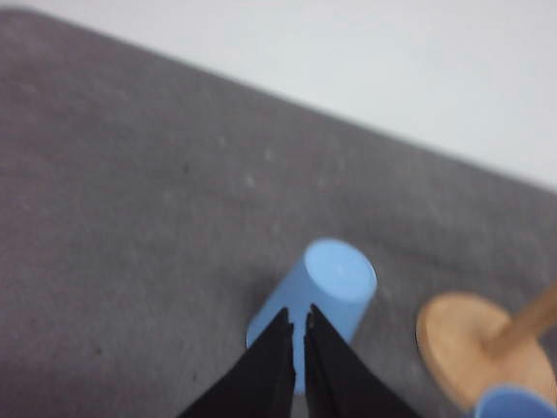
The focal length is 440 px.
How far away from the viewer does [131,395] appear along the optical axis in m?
0.317

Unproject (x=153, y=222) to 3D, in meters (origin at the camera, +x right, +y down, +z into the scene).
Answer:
(-0.124, 0.014, 0.447)

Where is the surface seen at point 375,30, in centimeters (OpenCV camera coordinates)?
(14.8, -27.4, 67.7)

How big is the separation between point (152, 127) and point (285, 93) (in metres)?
0.271

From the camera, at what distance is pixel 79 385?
1.021 ft

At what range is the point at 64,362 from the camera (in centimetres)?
32.1

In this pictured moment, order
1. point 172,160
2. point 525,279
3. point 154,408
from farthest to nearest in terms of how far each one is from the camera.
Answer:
1. point 525,279
2. point 172,160
3. point 154,408

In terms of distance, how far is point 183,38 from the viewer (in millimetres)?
708

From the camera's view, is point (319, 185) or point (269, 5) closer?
point (319, 185)

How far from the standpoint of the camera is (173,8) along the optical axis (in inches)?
26.79

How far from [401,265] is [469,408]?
0.174 metres

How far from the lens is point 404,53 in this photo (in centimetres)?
69.6

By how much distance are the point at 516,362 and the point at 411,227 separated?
0.205 meters

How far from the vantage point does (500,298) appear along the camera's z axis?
531 millimetres

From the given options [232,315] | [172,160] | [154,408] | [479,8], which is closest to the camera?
[154,408]

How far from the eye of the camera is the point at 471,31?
0.666 metres

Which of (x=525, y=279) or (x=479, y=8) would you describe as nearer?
(x=525, y=279)

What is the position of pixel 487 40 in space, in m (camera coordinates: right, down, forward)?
(0.322, -0.260, 0.672)

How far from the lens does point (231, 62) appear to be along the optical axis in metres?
0.726

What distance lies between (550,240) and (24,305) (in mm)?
703

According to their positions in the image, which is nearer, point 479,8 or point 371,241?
point 371,241

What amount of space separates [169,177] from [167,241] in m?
0.098
